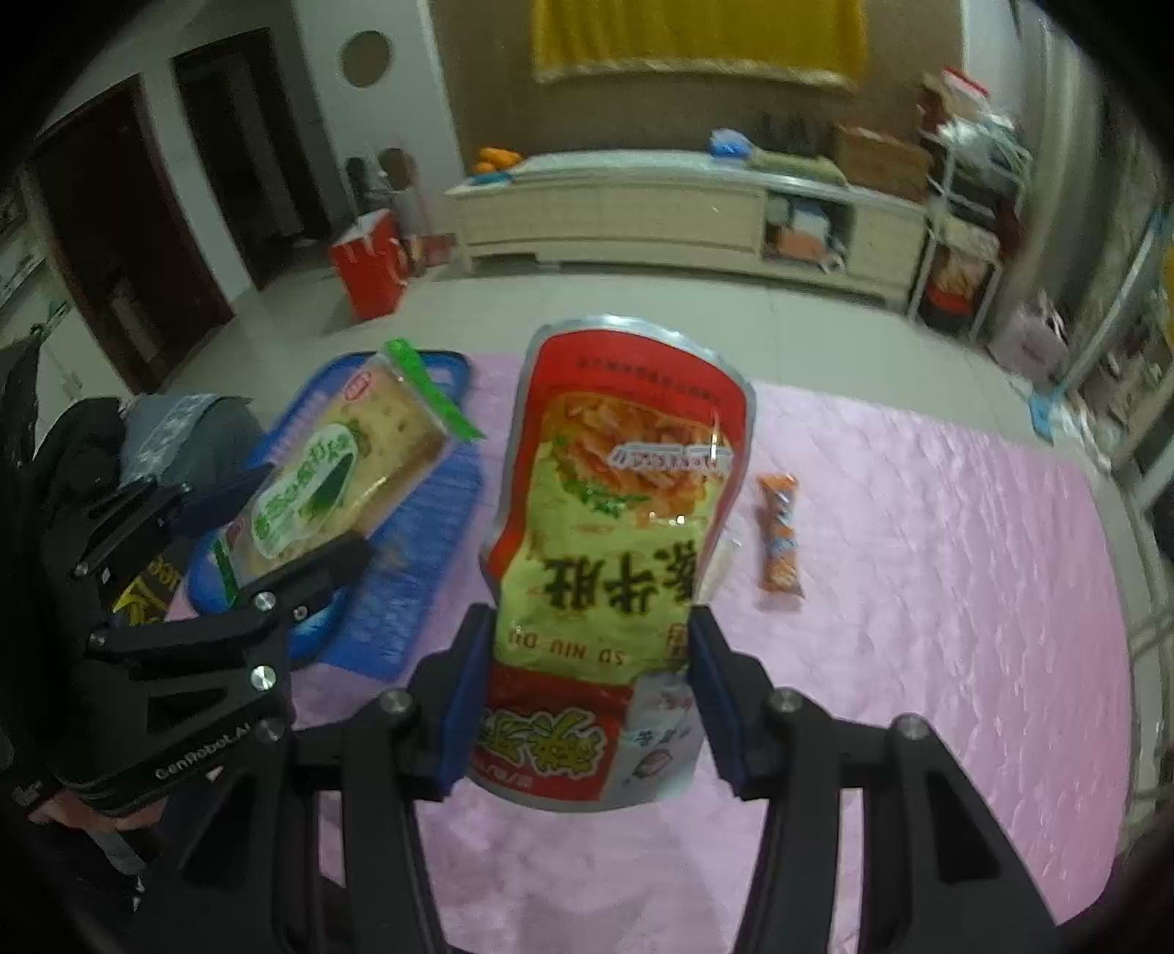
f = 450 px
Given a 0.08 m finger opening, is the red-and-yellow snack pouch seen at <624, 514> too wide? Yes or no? no
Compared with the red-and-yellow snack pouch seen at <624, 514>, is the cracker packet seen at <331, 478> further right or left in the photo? left
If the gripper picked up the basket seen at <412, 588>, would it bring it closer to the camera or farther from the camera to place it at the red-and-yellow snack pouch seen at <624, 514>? closer
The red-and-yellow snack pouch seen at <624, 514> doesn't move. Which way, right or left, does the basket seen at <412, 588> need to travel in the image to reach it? right
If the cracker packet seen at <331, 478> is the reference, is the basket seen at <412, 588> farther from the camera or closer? farther
